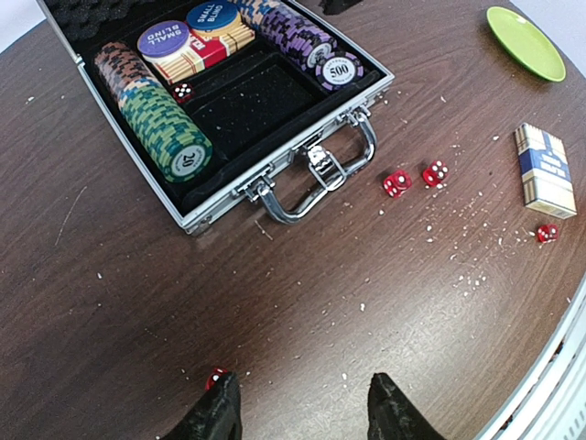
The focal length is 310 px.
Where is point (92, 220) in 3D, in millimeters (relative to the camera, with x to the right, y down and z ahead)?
(-166, -7, 207)

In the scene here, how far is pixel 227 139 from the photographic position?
0.750ft

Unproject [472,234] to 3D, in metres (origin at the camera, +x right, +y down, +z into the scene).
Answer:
(0.145, 0.005, 0.233)

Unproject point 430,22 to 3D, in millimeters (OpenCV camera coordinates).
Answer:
(166, -262, 308)

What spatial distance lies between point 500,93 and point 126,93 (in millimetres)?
381

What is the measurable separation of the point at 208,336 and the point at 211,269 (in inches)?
1.85

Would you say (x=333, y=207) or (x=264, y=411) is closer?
(x=264, y=411)

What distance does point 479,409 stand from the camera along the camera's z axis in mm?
193

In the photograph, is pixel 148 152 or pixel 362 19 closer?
pixel 148 152

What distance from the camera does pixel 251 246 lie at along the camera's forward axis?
0.214 meters

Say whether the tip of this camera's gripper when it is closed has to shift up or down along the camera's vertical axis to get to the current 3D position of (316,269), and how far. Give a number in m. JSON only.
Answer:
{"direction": "up", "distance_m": 0.024}

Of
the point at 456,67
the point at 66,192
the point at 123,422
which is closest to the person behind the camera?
the point at 123,422

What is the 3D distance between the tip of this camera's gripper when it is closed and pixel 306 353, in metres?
0.109

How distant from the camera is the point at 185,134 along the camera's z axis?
18.6 cm

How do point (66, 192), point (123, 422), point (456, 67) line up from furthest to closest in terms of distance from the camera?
1. point (456, 67)
2. point (66, 192)
3. point (123, 422)

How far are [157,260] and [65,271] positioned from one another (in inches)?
3.35

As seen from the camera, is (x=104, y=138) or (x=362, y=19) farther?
(x=362, y=19)

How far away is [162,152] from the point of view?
18.3cm

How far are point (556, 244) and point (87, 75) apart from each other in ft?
1.569

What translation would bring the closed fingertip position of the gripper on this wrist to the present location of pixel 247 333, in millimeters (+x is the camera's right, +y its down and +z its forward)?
(-37, 17, 105)

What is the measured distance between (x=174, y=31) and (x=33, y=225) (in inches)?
8.30

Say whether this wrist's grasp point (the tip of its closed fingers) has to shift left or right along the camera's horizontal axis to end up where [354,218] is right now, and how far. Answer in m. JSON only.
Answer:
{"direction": "right", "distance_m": 0.039}

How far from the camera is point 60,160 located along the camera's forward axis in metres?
0.218

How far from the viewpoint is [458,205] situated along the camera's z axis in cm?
23.8

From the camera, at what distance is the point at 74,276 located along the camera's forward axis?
0.194 meters

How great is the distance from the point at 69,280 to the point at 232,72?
0.731ft

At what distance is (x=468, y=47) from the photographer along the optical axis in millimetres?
303
